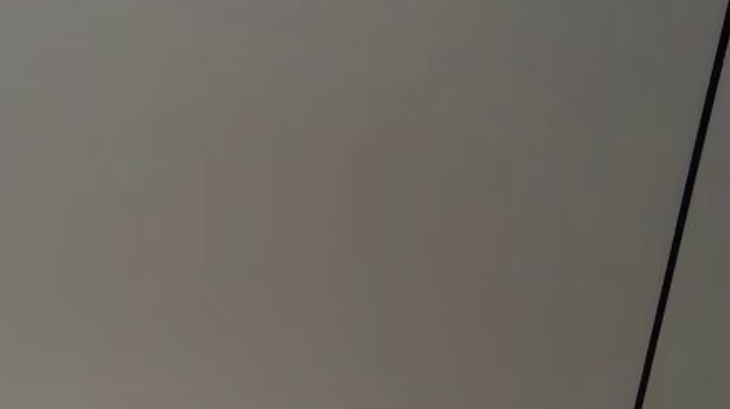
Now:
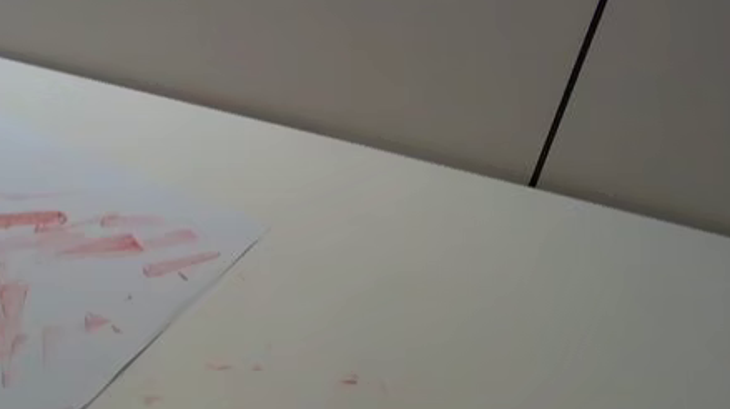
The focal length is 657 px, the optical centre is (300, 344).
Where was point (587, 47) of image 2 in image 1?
out of view
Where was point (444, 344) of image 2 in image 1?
out of view
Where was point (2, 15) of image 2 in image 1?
out of view
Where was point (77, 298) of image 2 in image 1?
out of view
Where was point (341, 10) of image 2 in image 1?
out of view
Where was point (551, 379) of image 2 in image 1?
out of view
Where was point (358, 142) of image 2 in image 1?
out of view
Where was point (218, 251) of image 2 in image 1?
out of view
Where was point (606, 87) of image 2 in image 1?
out of view
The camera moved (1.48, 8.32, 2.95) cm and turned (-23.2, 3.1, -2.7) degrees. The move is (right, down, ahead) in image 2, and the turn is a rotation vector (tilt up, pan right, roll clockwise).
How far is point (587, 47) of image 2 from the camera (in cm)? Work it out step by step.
In image 1: out of view, so can't triangulate
Depth by eye ≈ 40.4 cm
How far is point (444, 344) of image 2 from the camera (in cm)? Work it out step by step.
In image 1: out of view, so can't triangulate
Depth by eye ≈ 32.7 cm
